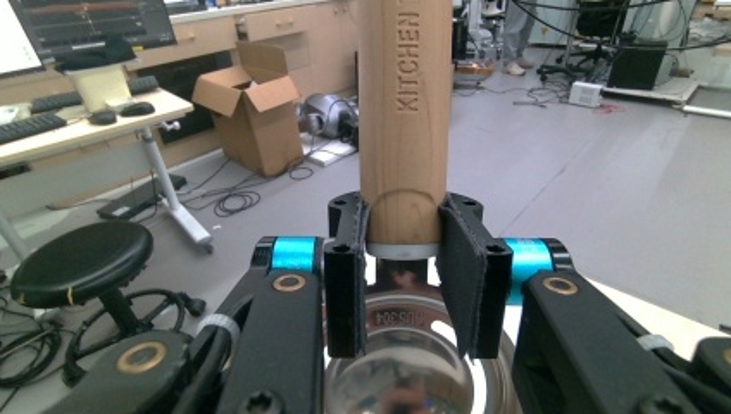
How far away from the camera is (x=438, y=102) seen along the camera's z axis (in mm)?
96

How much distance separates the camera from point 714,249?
145.7 centimetres

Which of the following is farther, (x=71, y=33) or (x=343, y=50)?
(x=343, y=50)

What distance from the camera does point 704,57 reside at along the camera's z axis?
3311 mm

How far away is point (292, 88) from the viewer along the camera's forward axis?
205.1 cm

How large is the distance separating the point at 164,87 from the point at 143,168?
2.579ft

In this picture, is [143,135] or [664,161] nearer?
[143,135]

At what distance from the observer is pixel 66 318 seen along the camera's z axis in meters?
1.354

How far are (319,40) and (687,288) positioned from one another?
269.7 centimetres

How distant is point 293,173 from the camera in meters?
2.243

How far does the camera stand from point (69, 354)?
41.99 inches

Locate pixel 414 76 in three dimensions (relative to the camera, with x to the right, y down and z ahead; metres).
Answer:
(0.013, -0.032, 0.094)

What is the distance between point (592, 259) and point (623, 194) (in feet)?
1.975

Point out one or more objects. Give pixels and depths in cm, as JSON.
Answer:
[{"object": "wooden-handled ladle", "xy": [404, 121], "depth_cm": 9.6}]

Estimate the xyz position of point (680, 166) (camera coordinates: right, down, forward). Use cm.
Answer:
(172.5, -21.5, 201.9)

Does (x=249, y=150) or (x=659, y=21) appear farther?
(x=659, y=21)

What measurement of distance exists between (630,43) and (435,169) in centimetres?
356.5

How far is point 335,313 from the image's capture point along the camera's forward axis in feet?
0.260
